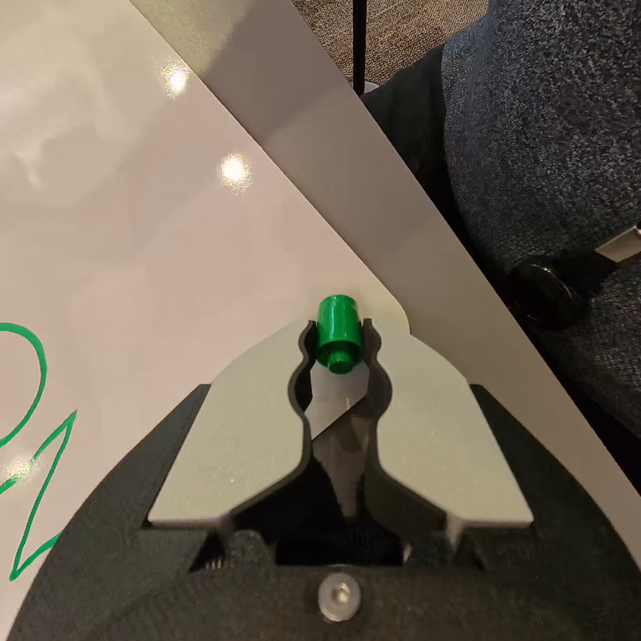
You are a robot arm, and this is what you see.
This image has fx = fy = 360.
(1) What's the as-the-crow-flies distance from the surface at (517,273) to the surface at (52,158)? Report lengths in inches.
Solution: 8.5 in
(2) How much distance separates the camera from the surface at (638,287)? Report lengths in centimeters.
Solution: 11.3 cm
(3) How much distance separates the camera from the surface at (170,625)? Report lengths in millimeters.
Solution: 44 mm
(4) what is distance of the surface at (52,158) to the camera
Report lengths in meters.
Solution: 0.180 m
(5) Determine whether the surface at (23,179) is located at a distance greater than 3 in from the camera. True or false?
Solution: true
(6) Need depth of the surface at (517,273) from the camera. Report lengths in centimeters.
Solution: 14.8 cm
